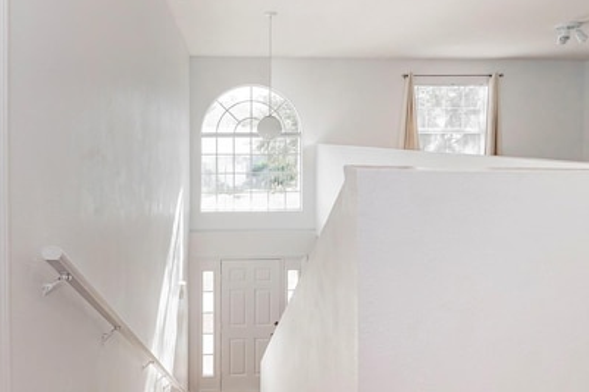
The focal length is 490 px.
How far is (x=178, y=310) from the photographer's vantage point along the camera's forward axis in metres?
5.27

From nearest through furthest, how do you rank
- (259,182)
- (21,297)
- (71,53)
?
(21,297) < (71,53) < (259,182)

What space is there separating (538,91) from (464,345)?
7223 mm

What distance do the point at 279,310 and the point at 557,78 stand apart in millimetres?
5343

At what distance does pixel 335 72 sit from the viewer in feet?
23.7

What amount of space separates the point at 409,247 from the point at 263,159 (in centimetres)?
588

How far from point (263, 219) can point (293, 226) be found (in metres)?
0.44

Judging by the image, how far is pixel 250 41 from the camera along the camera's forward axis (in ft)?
19.6

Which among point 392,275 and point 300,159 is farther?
point 300,159

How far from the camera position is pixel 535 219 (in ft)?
4.79

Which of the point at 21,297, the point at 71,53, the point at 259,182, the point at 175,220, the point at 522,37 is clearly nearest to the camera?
the point at 21,297

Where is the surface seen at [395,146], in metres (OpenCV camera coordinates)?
(1.46, -0.74, 7.40)

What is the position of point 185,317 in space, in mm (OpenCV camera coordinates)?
(-1375, 1528, 6119)

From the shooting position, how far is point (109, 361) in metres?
2.18

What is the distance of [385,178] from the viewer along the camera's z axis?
1353 millimetres

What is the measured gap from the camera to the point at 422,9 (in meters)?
4.83

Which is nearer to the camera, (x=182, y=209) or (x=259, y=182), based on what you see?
(x=182, y=209)

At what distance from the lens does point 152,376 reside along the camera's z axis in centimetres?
324

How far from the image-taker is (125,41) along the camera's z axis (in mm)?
2517

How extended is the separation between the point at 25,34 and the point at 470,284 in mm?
1453

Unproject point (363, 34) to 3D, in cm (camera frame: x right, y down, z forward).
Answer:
(78, -186, 575)

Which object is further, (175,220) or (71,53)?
(175,220)

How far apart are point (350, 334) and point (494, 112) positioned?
673 centimetres
